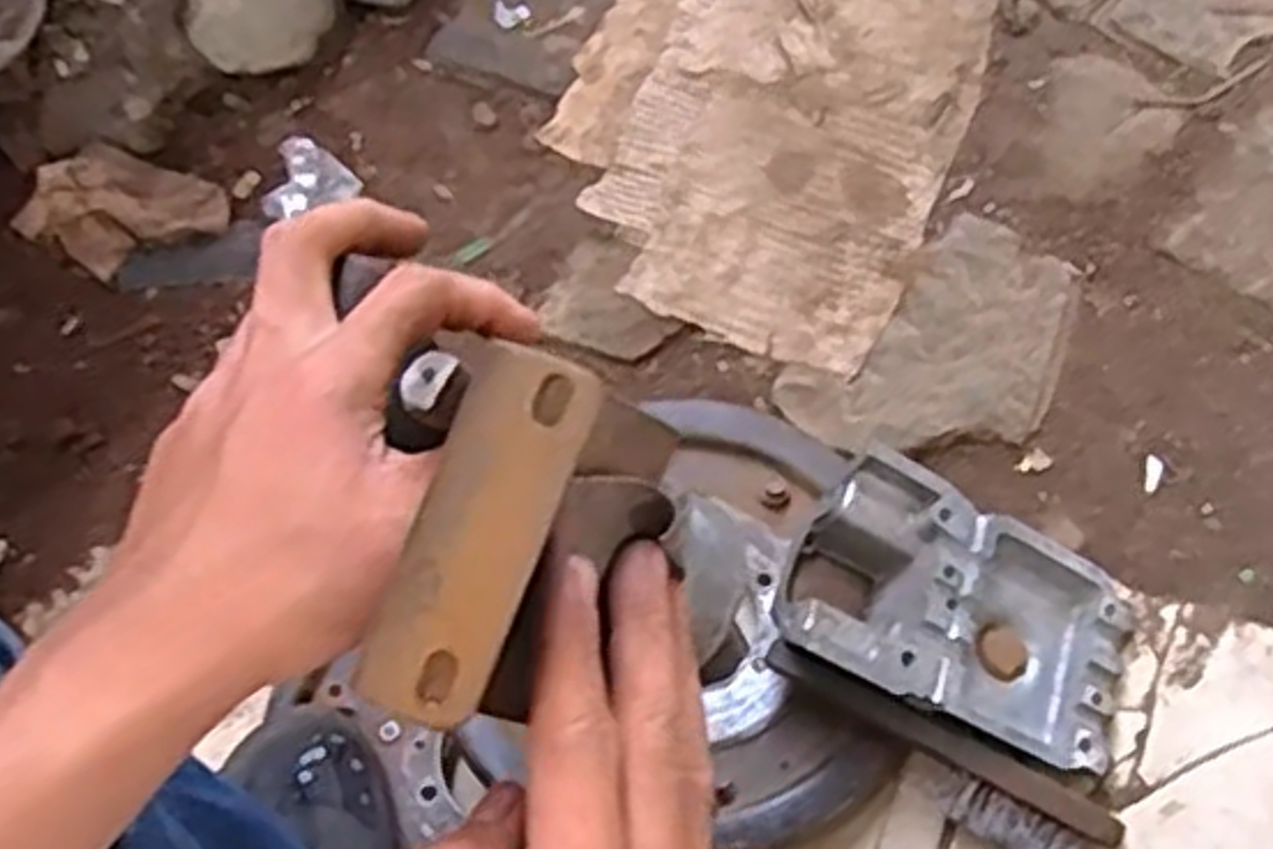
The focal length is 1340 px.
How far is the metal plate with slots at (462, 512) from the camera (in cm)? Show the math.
Opposite edges: (541, 350), (410, 725)
Actual span ≈ 8.4 cm
Span in the image = √((541 - 410)² + (725 - 350)²) = 397 px
Distance = focal length × actual span / span in the image = 1340 × 8.4 / 397 = 28.4 cm
